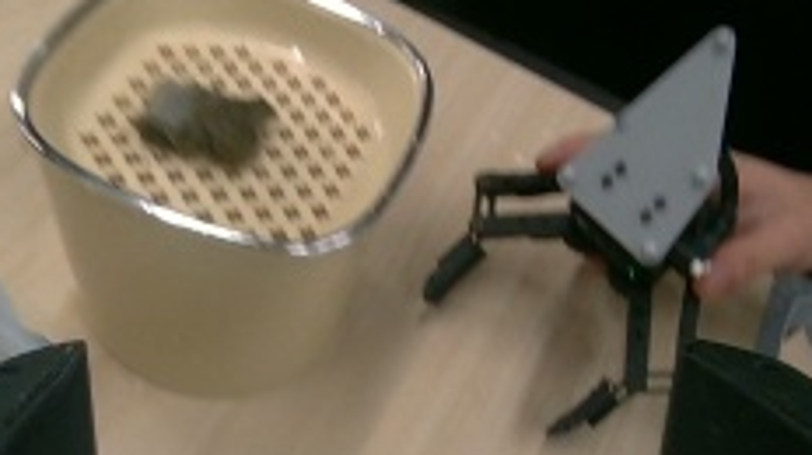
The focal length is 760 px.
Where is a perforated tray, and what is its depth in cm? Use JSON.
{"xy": [264, 127], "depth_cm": 31.2}
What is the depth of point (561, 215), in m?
0.370
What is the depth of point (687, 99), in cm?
30.1
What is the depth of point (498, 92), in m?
0.521
